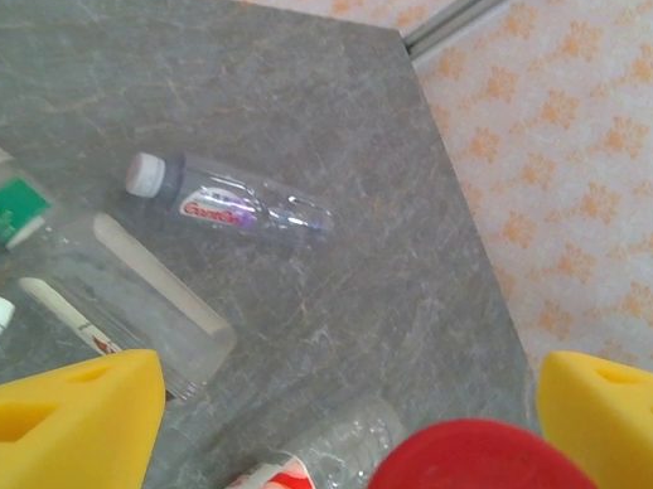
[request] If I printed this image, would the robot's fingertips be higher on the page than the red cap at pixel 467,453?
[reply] yes
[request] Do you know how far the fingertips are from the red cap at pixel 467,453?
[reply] 3.6 cm
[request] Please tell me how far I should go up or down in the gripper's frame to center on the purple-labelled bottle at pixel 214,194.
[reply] down: 9.9 cm
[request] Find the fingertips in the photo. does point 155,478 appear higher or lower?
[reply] lower
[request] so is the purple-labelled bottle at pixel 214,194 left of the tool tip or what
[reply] yes
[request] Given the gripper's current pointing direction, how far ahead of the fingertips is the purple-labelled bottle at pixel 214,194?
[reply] 27.3 cm
